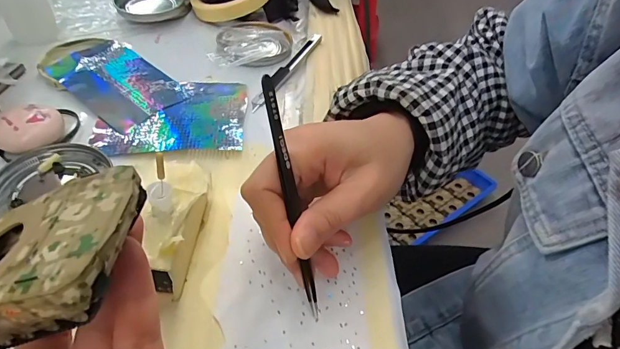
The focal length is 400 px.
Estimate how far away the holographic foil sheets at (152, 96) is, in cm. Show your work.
Opposite edges: (38, 70), (243, 139)
Real size across the view ≈ 19.2 cm
Apparent size = sqrt((243 - 38)^2 + (139 - 70)^2) = 216 px
Depth = focal length * real size / apparent size = 400 * 19.2 / 216 = 35.6 cm
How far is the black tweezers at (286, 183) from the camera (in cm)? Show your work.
Opposite edges: (263, 76), (317, 321)
Real size across the view ≈ 13.3 cm
Apparent size = sqrt((317 - 263)^2 + (321 - 76)^2) = 251 px
Depth = focal length * real size / apparent size = 400 * 13.3 / 251 = 21.2 cm
